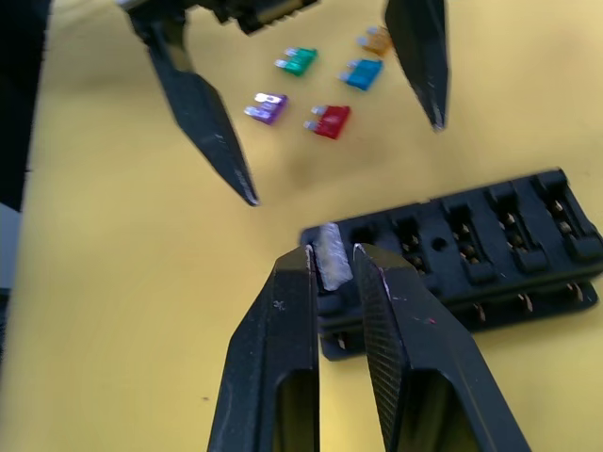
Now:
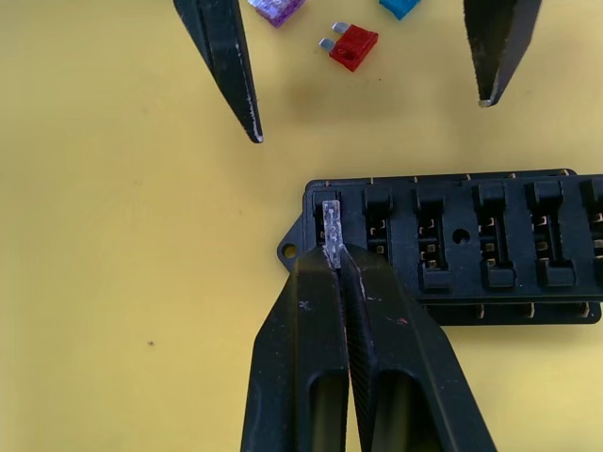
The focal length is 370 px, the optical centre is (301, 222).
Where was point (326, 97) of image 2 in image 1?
[317, 165]
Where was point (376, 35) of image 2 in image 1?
[348, 107]
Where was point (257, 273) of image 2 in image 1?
hidden
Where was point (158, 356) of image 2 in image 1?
[206, 406]
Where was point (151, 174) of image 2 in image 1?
[189, 256]
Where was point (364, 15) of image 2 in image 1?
[336, 96]
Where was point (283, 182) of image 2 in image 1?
[291, 239]
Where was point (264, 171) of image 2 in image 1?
[275, 234]
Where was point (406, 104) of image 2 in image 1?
[384, 154]
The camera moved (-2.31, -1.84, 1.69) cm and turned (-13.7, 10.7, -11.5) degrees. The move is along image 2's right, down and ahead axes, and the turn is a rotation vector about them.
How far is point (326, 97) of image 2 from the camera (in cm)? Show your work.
In image 1: (317, 165)
Lens distortion: small
Corrected for the turn = (317, 165) rotated by (13.7, -10.7, 11.5) degrees = (268, 66)
Disparity in x = 268 - 326 = -58 px
Pixels from centre = 268 - 301 = -33 px
Depth = (focal length × move right - pixels from centre × move ahead) / disparity = (370 × (-2.31) - (-33) × 1.69) / (-58) = (-854.7 - (-55.77)) / (-58) = -798.93 / (-58) = 13.8 cm
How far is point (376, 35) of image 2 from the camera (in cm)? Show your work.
In image 1: (348, 107)
Lens distortion: small
Corrected for the turn = (348, 107) rotated by (13.7, -10.7, 11.5) degrees = (314, 9)
Disparity in x = 314 - 376 = -62 px
Pixels from centre = 314 - 301 = 13 px
Depth = (focal length × move right - pixels from centre × move ahead) / disparity = (370 × (-2.31) - 13 × 1.69) / (-62) = (-854.7 - 21.97) / (-62) = -876.67 / (-62) = 14.1 cm
